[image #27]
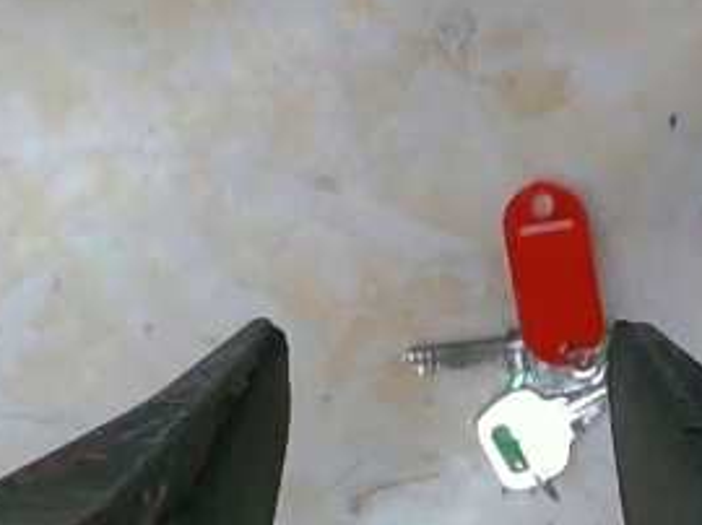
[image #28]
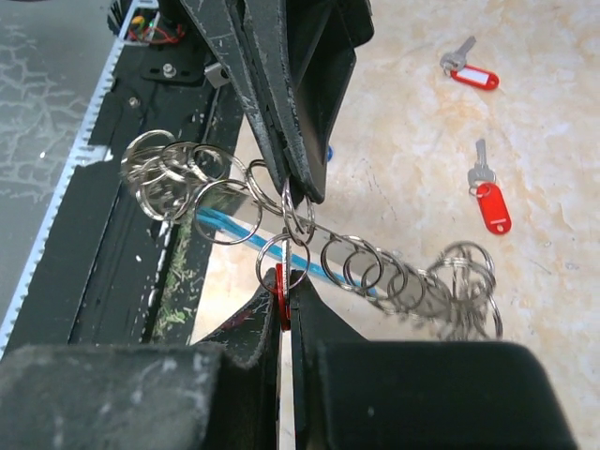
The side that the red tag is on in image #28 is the right.
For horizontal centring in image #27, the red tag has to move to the left.
